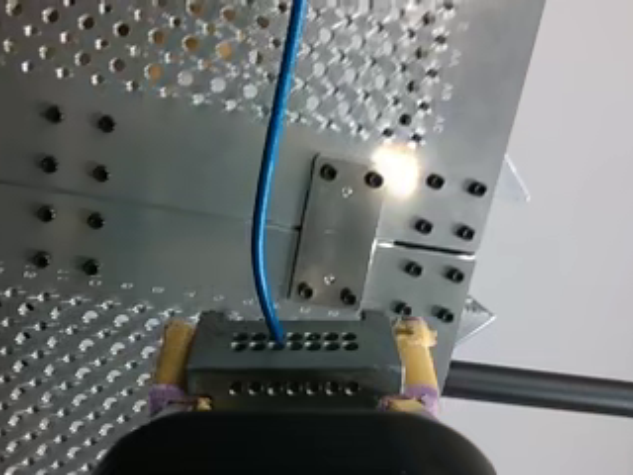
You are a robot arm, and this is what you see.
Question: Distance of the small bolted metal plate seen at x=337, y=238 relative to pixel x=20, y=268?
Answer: 20.3 centimetres.

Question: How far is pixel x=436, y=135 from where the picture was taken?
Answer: 39.1 centimetres.

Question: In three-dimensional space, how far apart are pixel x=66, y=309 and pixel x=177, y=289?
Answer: 7.2 centimetres.

